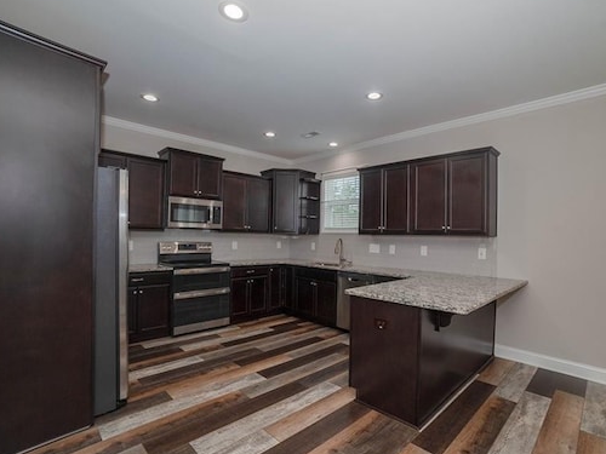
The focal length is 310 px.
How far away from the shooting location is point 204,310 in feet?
14.0

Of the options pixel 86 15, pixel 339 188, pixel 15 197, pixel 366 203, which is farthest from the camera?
pixel 339 188

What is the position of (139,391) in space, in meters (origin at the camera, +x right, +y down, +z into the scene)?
(-1.31, 1.36, 2.69)

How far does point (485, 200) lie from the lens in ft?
10.3

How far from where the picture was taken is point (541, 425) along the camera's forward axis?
2.01 meters

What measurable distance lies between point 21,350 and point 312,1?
8.83 feet

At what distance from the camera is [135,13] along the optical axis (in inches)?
88.3

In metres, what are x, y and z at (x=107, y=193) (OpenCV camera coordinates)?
(-1.36, -0.24, 2.38)

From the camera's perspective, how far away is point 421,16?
6.53ft

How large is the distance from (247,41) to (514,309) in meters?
3.60

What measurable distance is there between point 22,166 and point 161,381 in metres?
1.96

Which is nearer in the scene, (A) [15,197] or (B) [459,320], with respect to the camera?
(A) [15,197]

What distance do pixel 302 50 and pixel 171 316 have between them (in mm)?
3364

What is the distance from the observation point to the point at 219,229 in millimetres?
4861

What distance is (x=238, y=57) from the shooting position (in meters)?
2.65

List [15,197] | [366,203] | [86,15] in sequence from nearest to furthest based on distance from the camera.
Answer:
1. [15,197]
2. [86,15]
3. [366,203]

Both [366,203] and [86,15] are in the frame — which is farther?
[366,203]

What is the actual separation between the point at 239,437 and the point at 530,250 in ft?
10.5

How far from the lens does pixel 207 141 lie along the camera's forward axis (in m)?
5.12

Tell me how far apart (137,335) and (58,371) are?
1853mm

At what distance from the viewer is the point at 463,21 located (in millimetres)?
1994

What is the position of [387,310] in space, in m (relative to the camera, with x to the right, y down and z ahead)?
(0.65, 0.63, 2.29)
